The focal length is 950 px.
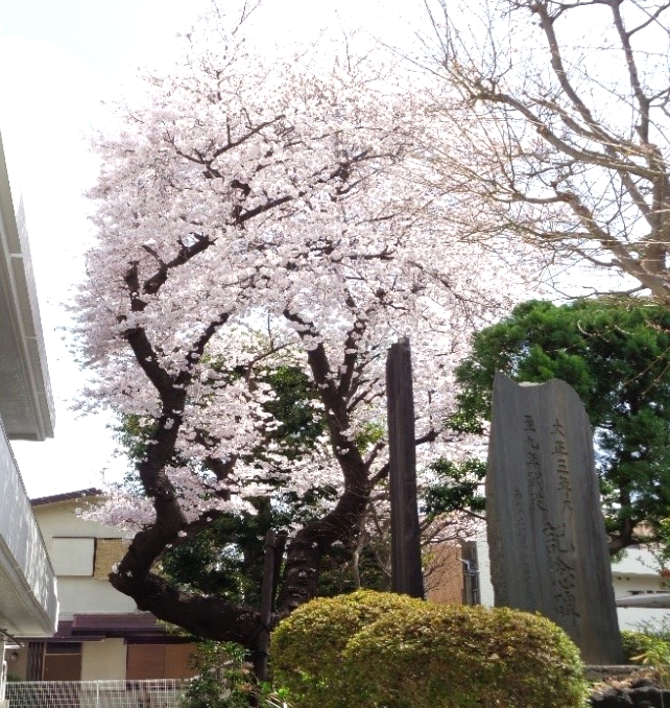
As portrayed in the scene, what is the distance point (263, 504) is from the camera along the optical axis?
1877 centimetres

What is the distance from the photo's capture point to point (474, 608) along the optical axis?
588 cm

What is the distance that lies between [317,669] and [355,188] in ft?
28.4

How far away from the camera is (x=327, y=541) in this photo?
13940 mm

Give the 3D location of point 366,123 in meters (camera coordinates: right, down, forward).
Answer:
(0.44, -3.20, 13.19)

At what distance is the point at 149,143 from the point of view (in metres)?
13.9

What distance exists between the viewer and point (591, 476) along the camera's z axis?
8449 millimetres

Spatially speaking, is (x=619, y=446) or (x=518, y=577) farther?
(x=619, y=446)

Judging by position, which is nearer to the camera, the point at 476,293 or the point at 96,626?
the point at 476,293

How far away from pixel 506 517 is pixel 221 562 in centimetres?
1253

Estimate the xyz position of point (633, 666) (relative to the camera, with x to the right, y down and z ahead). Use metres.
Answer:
(2.29, 2.39, 7.28)

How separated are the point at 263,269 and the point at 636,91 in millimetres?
7290

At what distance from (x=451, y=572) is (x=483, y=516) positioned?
11281 mm

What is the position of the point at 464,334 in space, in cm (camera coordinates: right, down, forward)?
(197, -29, 1442)

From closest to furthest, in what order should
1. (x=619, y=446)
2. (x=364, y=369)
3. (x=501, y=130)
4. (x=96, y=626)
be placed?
(x=501, y=130) < (x=619, y=446) < (x=364, y=369) < (x=96, y=626)

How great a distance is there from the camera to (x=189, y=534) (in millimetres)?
14010

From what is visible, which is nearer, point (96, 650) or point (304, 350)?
point (304, 350)

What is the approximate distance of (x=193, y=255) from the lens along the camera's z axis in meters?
13.5

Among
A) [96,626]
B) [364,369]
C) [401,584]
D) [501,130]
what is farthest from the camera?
[96,626]

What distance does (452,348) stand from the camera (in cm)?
1480

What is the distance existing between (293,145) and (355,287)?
87.1 inches

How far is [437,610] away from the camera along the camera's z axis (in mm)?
5689

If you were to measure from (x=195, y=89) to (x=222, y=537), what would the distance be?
949 cm
